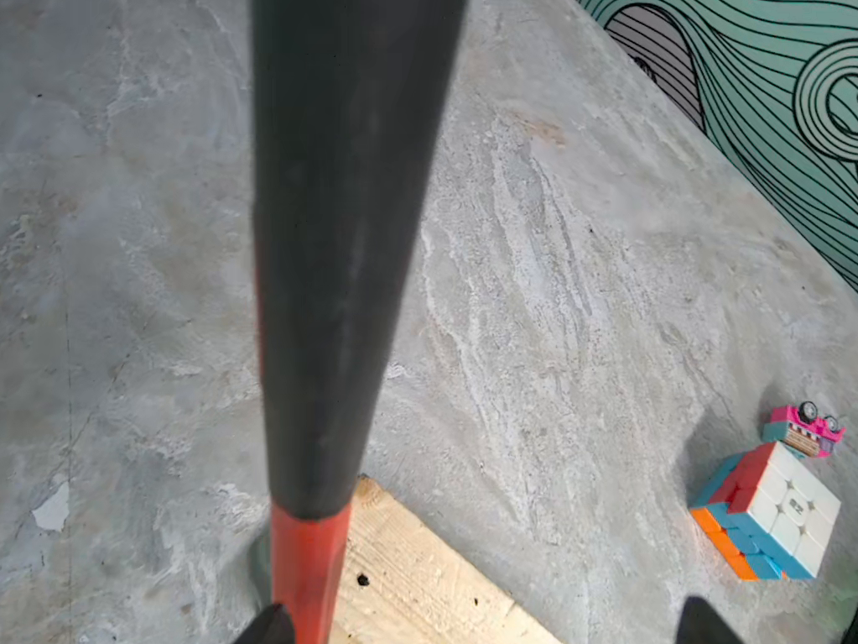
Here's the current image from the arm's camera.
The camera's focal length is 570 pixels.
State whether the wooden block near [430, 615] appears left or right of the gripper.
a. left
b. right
a
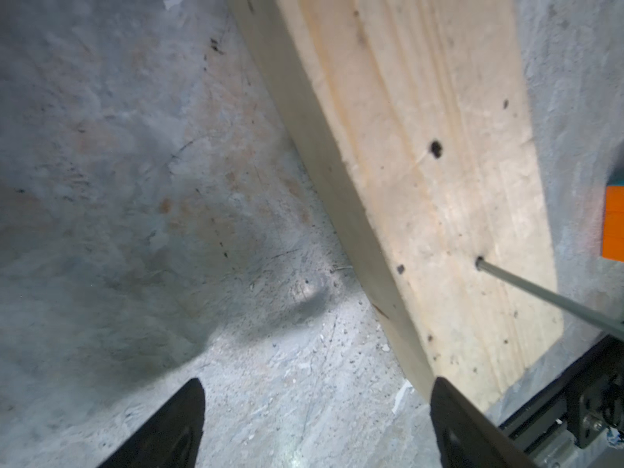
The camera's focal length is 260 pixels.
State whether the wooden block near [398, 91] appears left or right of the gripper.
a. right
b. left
a
